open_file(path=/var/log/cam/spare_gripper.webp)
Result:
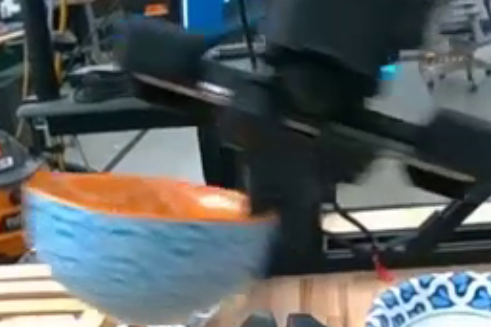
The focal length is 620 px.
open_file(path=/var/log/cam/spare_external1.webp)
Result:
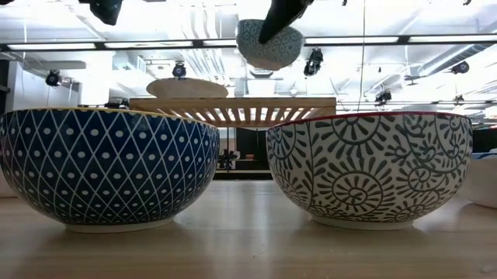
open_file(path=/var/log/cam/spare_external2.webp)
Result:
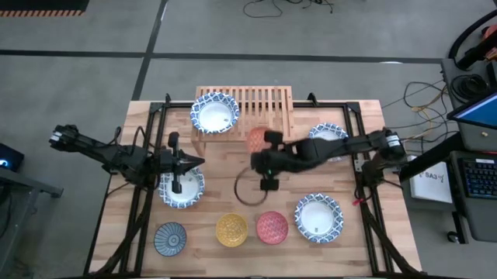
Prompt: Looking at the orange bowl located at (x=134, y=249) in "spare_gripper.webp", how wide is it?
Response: The orange bowl located at (x=134, y=249) in "spare_gripper.webp" is roughly 0.106 metres across.

